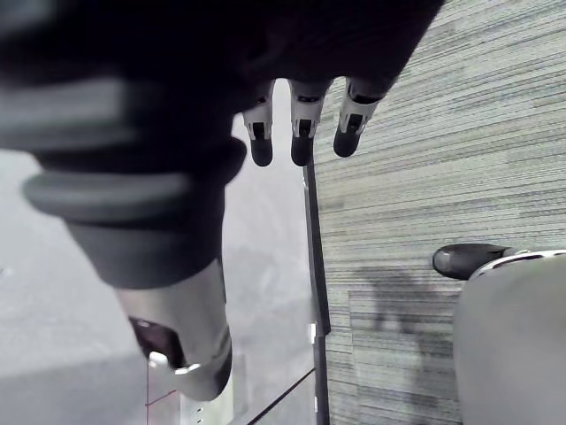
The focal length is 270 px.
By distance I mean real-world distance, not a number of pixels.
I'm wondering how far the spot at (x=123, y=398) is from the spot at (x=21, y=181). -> 234 millimeters
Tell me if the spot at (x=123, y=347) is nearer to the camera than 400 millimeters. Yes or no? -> yes
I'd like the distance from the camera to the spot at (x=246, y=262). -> 496 millimeters
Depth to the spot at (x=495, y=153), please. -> 556 millimeters
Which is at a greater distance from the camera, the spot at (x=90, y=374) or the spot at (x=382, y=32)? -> the spot at (x=90, y=374)
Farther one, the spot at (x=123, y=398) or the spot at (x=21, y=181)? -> the spot at (x=123, y=398)
